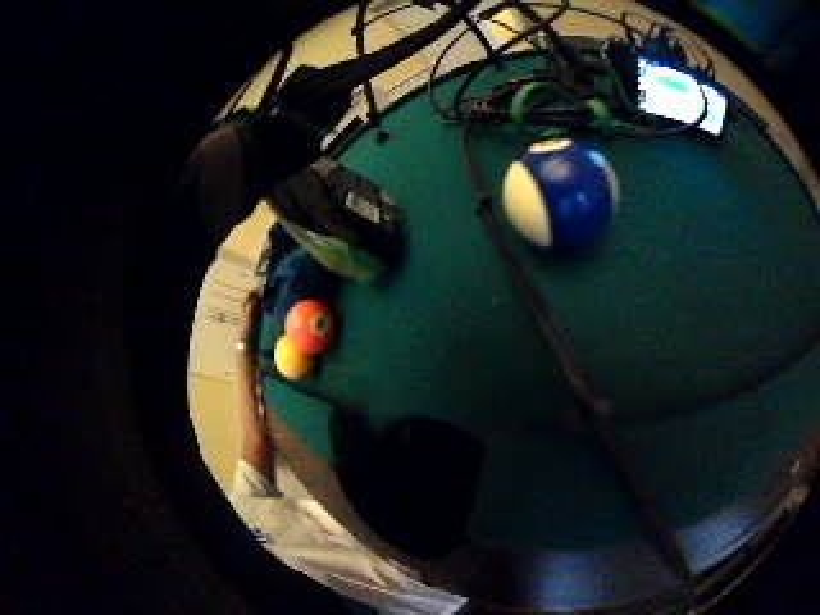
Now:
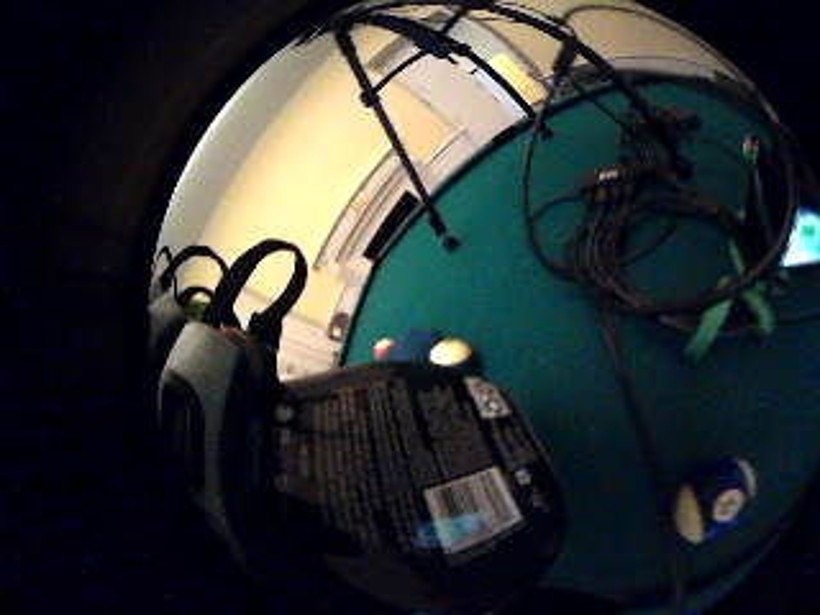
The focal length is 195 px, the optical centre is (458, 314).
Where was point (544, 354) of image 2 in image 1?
[431, 169]
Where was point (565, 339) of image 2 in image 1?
[448, 157]
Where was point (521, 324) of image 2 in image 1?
[420, 161]
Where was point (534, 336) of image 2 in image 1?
[427, 164]
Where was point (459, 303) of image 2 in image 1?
[379, 168]
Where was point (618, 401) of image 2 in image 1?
[481, 175]
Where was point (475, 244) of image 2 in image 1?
[404, 133]
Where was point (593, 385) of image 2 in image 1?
[462, 173]
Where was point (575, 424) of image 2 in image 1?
[445, 197]
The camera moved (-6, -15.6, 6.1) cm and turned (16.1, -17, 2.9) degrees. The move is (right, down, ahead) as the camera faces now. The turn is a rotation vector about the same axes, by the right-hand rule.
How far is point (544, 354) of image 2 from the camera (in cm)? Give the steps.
Match in image 1: (431, 169)
Lens distortion: too large to triangulate
Estimated depth: about 18.4 cm
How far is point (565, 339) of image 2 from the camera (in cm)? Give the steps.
Match in image 1: (448, 157)
Lens distortion: too large to triangulate
Estimated depth: about 17.4 cm
